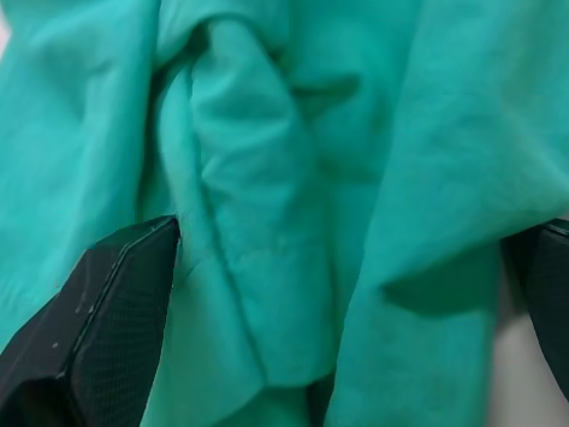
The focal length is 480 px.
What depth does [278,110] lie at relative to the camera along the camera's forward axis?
8.8 cm

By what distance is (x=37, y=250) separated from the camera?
119 millimetres

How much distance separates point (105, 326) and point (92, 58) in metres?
0.07

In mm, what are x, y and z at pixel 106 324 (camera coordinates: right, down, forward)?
(-24, 15, 65)

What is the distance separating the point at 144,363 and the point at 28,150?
0.08 meters

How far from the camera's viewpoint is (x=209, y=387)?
90 mm

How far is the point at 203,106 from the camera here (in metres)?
0.09

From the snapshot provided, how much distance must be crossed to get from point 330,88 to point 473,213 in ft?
0.12

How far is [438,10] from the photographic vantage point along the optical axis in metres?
0.08

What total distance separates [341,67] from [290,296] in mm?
46

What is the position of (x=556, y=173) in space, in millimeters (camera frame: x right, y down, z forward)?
(44, -6, 76)

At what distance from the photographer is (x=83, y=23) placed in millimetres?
114

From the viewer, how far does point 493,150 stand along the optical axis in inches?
2.92

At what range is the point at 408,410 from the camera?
8.1 centimetres

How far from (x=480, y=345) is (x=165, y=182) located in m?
0.07

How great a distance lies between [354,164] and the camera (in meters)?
0.10

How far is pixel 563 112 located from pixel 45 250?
4.59 inches

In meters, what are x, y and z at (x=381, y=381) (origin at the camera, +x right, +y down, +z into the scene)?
(0.017, 0.029, 0.082)
